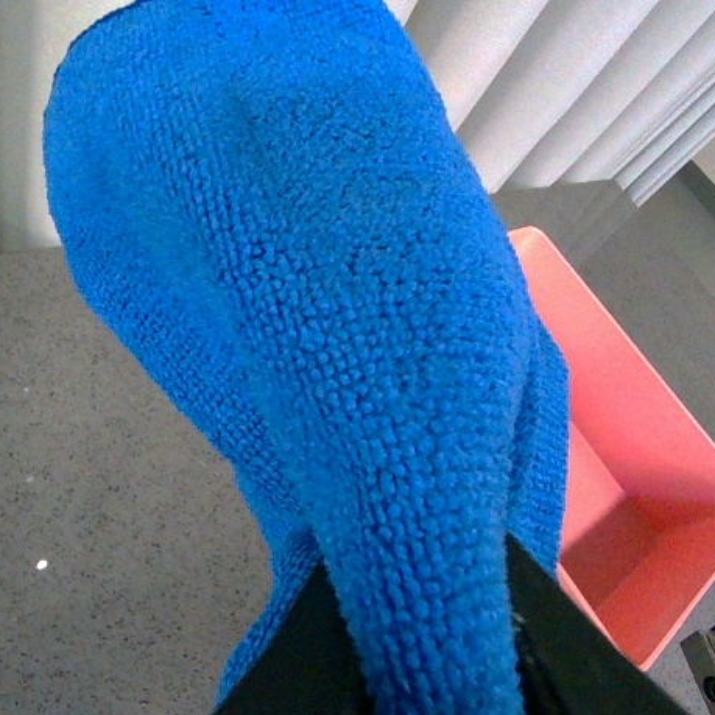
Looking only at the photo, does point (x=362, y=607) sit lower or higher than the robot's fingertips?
Lower
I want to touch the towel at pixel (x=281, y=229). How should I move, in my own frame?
Left by 19 mm, up by 43 mm, forward by 13 mm
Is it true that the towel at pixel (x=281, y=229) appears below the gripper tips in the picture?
No
